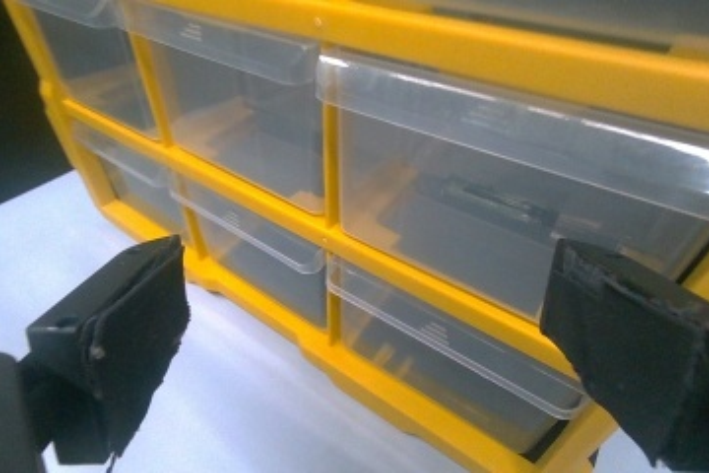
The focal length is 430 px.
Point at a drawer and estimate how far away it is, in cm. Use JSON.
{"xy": [491, 172], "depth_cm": 13.1}
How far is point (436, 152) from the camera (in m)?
0.14
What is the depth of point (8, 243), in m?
0.37
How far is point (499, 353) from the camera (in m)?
0.17
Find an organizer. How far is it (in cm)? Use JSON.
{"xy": [260, 66], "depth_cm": 15.4}
